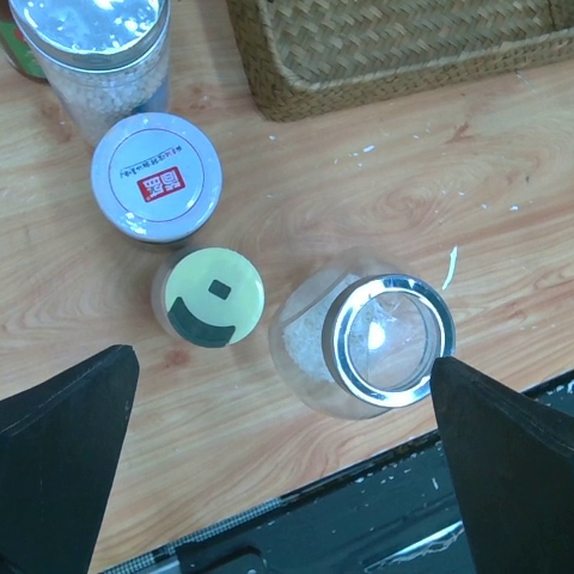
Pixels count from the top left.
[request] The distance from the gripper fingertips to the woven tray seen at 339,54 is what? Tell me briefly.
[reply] 28.5 cm.
